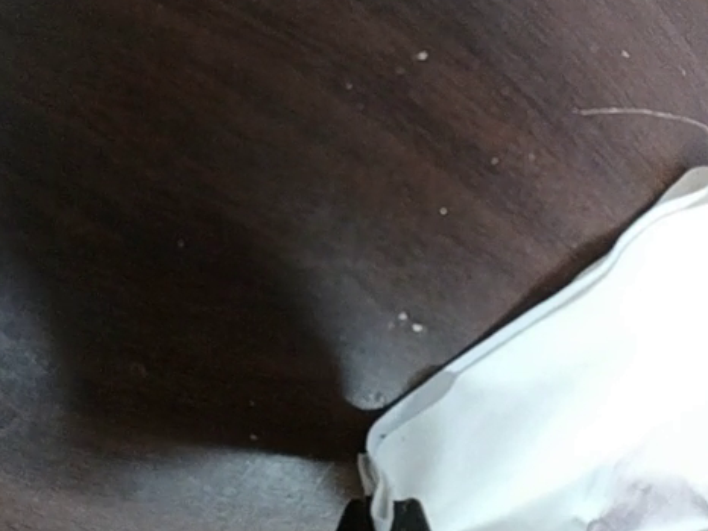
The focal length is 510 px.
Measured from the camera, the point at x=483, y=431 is 10.9 centimeters away.
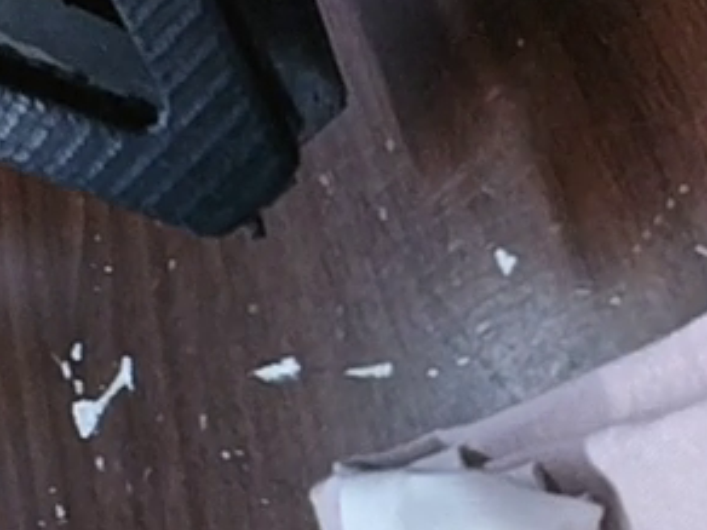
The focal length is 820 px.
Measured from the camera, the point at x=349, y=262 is 13.3 centimeters away.
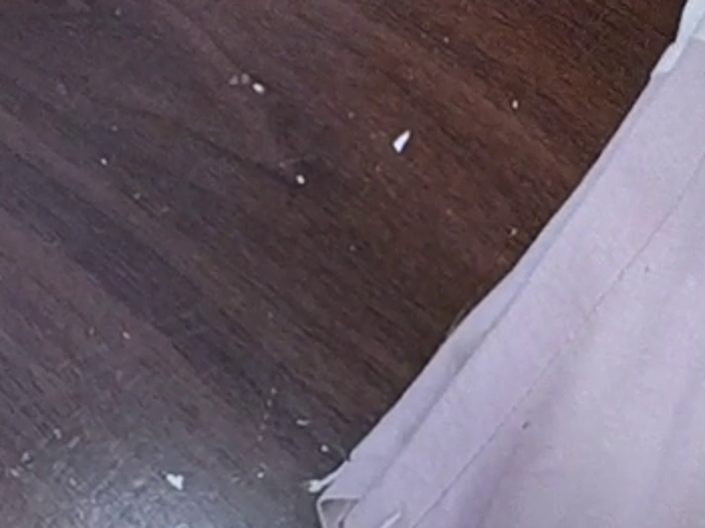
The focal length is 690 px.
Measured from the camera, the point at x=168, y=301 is 13.6 centimeters away.
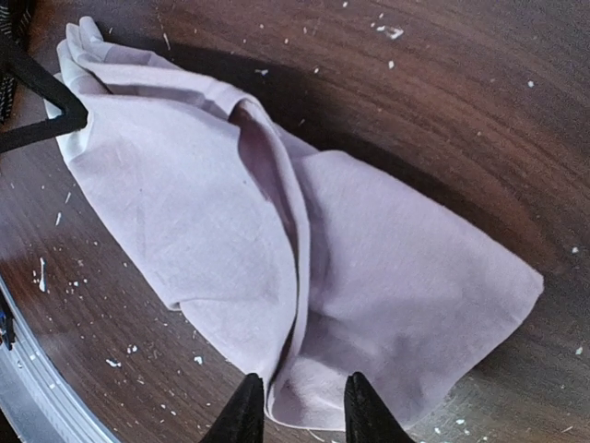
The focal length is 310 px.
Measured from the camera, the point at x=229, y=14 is 11.1 centimeters away.
